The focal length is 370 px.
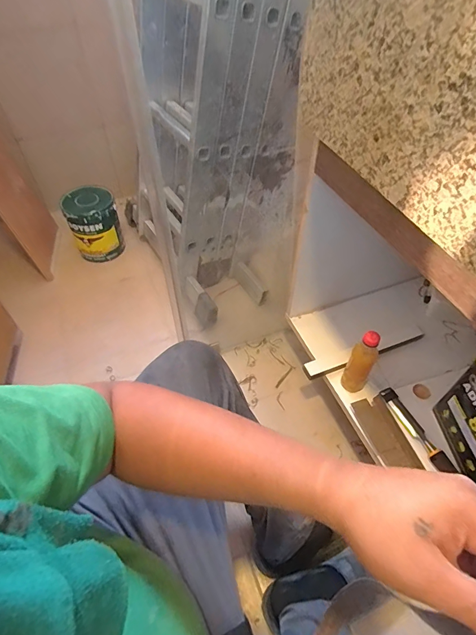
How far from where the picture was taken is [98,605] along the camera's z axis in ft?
0.64

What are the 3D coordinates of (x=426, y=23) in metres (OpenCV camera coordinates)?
(0.180, -0.279, 0.354)

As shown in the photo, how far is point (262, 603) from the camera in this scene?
2.285 ft

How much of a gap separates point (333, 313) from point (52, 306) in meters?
0.92

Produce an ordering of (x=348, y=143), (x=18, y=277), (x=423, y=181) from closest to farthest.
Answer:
(x=423, y=181) → (x=348, y=143) → (x=18, y=277)

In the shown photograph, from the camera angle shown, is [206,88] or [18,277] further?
[18,277]

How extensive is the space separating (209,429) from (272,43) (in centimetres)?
88.4

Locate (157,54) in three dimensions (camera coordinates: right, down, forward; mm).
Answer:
(-230, -753, 1066)

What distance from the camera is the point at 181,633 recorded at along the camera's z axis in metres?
0.31

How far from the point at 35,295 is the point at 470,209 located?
1.29 m

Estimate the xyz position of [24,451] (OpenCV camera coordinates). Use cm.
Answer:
(-14.0, 8.8, 24.6)

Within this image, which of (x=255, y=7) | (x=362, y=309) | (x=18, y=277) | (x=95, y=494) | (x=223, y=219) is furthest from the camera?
(x=18, y=277)

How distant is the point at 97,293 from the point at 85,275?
0.10 metres

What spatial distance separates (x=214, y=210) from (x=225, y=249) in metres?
0.16

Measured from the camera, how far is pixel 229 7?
739mm

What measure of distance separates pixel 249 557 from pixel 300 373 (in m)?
0.46

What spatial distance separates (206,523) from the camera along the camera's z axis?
47.7 cm

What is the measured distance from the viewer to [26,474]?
0.24 metres

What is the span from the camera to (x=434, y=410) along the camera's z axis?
75.7 centimetres

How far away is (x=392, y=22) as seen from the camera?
389mm

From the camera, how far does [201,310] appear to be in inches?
44.58

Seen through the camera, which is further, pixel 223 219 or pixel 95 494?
pixel 223 219

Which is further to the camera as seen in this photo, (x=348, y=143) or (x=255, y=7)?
(x=255, y=7)
